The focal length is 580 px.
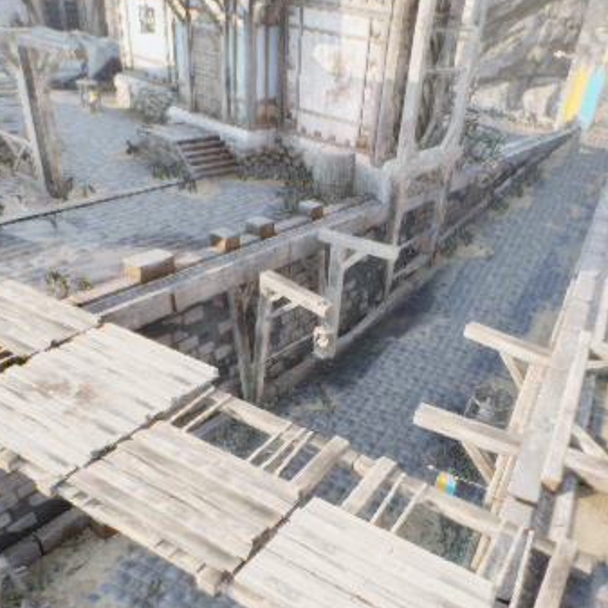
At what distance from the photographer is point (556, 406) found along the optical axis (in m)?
7.60

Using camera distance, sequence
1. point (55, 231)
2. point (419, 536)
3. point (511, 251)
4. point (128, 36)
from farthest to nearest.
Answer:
point (128, 36) > point (511, 251) > point (55, 231) > point (419, 536)

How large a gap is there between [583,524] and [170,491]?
4484 mm

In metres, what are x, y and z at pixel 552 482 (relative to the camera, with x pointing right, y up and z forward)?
(2.87, -2.05, 6.17)

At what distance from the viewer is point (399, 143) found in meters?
14.7

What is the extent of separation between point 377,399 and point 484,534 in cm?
764

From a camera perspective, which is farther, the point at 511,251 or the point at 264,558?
the point at 511,251

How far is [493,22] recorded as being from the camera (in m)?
44.2

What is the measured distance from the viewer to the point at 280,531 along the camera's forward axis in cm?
525

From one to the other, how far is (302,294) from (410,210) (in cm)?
699

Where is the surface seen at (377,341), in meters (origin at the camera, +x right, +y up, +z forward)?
(2.01, -1.10, 15.37)

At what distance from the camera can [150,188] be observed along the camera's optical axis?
14721 mm

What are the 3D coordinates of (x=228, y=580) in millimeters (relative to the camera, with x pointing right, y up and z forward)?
(-681, -2486, 4888)

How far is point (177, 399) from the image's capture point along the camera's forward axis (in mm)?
7109

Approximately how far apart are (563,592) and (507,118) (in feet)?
85.4

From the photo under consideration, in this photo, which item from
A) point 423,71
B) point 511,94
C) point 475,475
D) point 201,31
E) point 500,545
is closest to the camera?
point 500,545

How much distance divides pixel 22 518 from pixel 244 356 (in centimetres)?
499

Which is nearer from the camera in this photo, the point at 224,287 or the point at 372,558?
the point at 372,558

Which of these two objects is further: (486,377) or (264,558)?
(486,377)

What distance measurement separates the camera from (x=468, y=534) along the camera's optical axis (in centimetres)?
969

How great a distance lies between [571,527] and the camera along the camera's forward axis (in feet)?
19.0

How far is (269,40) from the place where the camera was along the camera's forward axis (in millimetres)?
16084

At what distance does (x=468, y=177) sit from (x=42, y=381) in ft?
49.4
